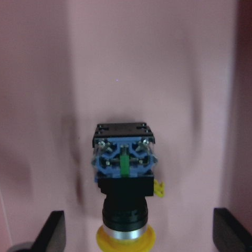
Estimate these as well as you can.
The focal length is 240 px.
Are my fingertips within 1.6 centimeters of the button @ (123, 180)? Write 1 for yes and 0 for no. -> 0
